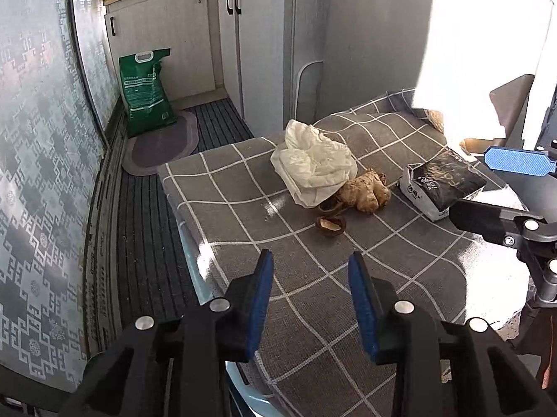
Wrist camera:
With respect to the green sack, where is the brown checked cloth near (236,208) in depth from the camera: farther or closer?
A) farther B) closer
B
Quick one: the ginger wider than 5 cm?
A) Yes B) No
B
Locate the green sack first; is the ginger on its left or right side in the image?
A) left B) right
B
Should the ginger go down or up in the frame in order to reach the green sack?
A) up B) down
A
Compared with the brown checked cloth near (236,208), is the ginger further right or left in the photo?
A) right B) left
A
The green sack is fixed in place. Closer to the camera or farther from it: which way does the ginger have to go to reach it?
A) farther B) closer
A
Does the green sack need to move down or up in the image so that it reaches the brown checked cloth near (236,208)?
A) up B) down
B
